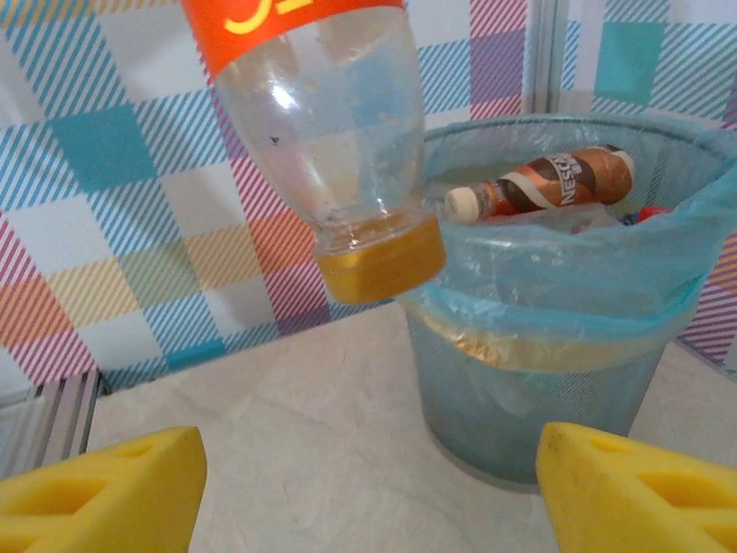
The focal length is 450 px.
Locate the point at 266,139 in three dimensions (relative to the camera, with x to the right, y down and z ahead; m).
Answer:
(-0.025, -0.036, 0.118)

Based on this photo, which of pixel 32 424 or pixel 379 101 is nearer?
pixel 379 101

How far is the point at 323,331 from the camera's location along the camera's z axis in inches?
25.90

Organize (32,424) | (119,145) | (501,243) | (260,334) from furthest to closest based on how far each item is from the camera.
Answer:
(260,334) > (32,424) > (119,145) > (501,243)

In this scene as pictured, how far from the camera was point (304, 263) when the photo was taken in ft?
2.240

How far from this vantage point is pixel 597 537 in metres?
0.071

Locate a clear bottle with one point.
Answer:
[328, 127]

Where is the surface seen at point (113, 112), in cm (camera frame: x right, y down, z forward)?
(-28.0, -18.6, 50.3)

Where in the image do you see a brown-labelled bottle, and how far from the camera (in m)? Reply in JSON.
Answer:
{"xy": [551, 179], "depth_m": 0.381}

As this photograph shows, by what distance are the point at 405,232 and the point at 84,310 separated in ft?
2.016

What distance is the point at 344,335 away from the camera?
2.114 ft

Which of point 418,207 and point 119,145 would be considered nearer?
point 418,207

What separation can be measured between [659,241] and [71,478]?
0.897ft

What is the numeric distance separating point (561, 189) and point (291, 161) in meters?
0.324

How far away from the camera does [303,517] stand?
1.402ft

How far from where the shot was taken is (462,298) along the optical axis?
0.913 ft

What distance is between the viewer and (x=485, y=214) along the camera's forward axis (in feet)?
1.250

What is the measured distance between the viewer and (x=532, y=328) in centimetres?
27.1

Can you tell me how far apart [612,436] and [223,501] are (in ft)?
1.500
